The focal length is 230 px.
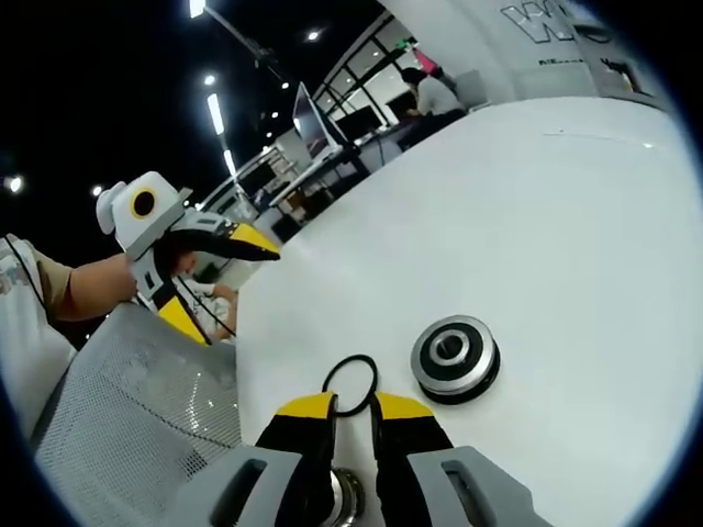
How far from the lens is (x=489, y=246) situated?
157mm

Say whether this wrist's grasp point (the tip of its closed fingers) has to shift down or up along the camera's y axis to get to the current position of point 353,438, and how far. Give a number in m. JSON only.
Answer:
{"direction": "down", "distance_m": 0.028}

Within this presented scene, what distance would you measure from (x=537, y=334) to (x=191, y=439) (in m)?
0.365

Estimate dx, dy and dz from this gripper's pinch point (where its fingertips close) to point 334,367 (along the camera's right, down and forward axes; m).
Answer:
(-0.018, 0.002, 0.031)

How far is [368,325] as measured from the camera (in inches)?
6.81

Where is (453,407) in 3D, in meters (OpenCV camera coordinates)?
(0.048, 0.063, 0.093)

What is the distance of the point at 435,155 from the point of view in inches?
16.62

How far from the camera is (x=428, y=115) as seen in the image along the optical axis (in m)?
1.537

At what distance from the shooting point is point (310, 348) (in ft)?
0.627

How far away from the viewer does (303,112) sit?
593 mm

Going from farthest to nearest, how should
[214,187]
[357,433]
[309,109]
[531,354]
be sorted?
[214,187] → [309,109] → [357,433] → [531,354]

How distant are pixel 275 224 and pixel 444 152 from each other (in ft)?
10.310

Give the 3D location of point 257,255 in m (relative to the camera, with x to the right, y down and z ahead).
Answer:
(-0.078, -0.018, 0.176)

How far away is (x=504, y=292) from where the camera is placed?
4.78 inches

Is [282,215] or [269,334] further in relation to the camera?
[282,215]

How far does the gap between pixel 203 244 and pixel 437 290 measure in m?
0.206

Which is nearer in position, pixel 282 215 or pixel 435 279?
pixel 435 279

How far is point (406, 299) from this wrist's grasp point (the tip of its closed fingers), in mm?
73

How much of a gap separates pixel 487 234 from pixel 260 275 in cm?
43.6

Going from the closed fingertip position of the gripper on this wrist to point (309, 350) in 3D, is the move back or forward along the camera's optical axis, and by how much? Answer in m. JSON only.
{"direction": "forward", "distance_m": 0.064}

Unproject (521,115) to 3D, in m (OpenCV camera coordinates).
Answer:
(0.425, -0.415, 0.365)

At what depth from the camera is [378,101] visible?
2772 millimetres

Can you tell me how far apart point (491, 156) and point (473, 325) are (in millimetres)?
310

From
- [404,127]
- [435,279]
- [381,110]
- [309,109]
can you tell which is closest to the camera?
[435,279]

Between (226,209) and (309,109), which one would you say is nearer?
(309,109)

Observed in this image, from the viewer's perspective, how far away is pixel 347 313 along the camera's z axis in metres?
0.199

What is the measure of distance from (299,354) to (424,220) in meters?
0.189
